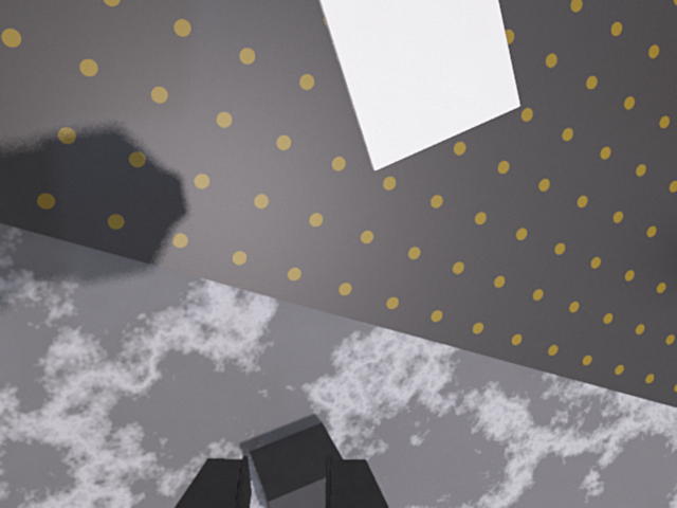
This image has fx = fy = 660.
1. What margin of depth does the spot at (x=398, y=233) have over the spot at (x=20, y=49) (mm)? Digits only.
63
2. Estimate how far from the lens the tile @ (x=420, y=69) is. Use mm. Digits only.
241
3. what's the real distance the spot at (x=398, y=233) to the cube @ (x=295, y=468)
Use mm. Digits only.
100
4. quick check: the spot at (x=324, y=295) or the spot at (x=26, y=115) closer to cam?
spot at (x=26, y=115)
